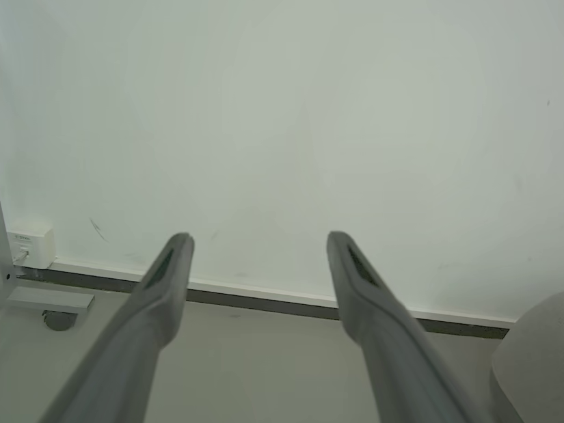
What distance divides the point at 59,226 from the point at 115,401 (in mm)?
807

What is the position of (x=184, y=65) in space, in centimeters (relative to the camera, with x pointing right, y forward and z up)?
(-17.7, 58.9, 26.4)

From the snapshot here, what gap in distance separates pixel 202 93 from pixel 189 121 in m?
0.06

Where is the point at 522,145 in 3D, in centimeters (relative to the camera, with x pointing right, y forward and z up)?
(48.4, 69.9, 13.4)

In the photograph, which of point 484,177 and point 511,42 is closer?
point 511,42

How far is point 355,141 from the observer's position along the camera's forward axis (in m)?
0.67

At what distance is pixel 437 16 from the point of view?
586 millimetres

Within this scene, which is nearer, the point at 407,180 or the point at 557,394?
the point at 557,394

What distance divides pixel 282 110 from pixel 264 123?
0.04 m

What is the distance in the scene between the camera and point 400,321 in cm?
7.6

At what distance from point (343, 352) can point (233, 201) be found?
0.44 metres

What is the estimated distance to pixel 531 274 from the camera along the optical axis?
0.85m

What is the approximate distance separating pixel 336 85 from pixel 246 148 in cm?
20.4

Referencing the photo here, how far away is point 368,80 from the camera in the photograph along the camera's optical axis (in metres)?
0.62

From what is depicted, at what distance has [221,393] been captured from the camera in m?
0.62

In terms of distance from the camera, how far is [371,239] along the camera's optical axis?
0.78 metres

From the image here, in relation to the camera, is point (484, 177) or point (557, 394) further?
point (484, 177)

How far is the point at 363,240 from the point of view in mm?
774

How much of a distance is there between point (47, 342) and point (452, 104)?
92.8cm

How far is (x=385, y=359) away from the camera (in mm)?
71

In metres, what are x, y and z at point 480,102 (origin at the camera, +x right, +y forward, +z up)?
(0.375, 0.655, 0.207)
